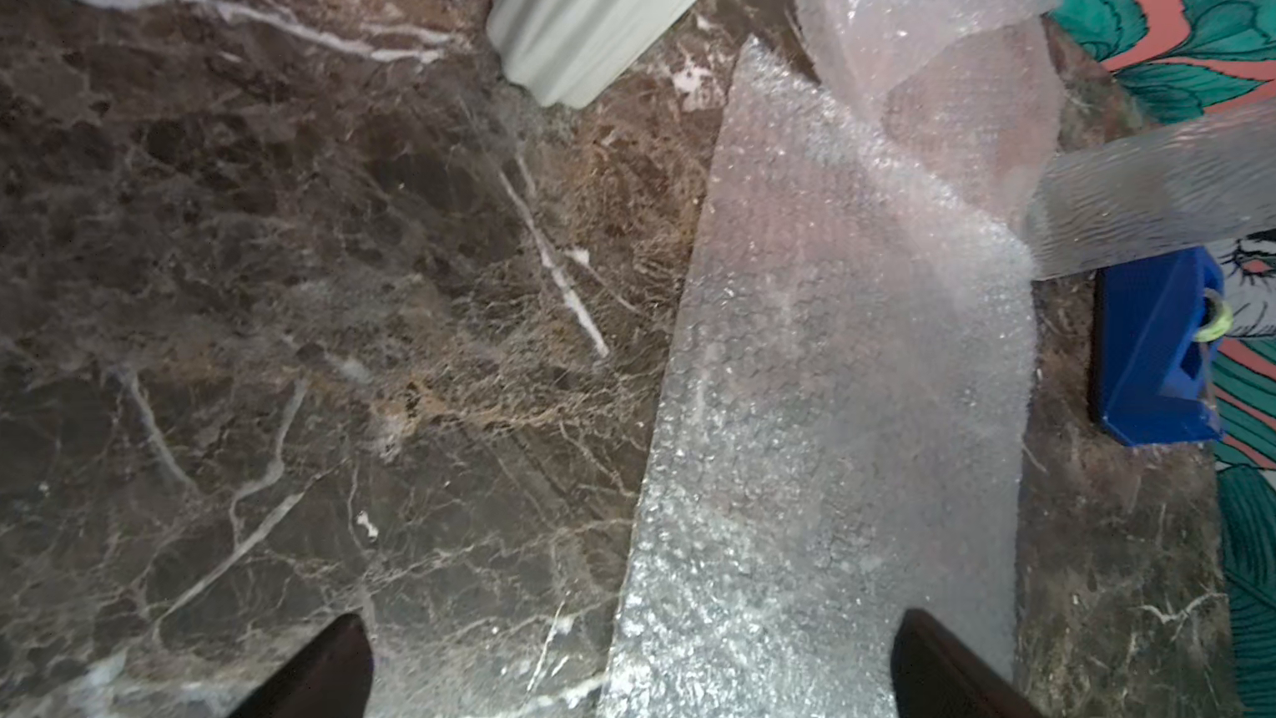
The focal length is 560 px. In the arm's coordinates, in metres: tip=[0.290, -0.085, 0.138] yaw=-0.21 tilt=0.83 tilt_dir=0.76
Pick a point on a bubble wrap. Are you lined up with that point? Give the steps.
Bubble wrap: at (834, 460)
Spot straight below the gripper: (444, 531)
Error right in the picture ≈ 0.209 m
Error up in the picture ≈ 0.018 m
Picture right, in the arm's axes = (cos(yaw), sin(yaw)) = (cos(-0.21), sin(-0.21)) = (0.978, -0.208)
Picture up, in the arm's axes = (-sin(yaw), cos(yaw)) = (0.208, 0.978)
Move = error right * picture right + error up * picture up = 0.209 * (0.978, -0.208) + 0.018 * (0.208, 0.978) = (0.208, -0.026) m
New position = tip + move = (0.290, -0.085) + (0.208, -0.026) = (0.498, -0.111) m
Length of the move = sqrt(0.208^2 + (-0.026)^2) = 0.210 m
Lined up (within 0.02 m)? 0.210 >= 0.02, so no
